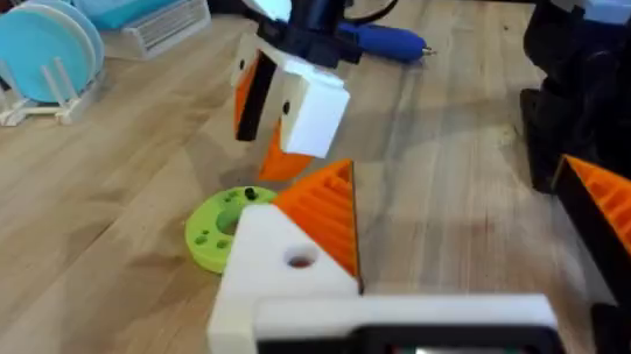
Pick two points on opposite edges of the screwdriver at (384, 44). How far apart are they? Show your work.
Actual span ≈ 4.5 cm
Opposite edges: (382, 56), (389, 26)
Span in pixels = √((389 - 382)² + (56 - 26)²) = 31 px
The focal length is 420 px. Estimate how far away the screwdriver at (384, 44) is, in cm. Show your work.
Distance = focal length · actual span / span in pixels = 420 · 4.5 / 31 = 61.0 cm
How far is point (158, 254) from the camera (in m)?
0.360
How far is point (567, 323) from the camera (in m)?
0.307
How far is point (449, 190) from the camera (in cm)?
42.1
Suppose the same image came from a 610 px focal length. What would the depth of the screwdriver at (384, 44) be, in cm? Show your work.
Distance = focal length · actual span / span in pixels = 610 · 4.5 / 31 = 88.5 cm
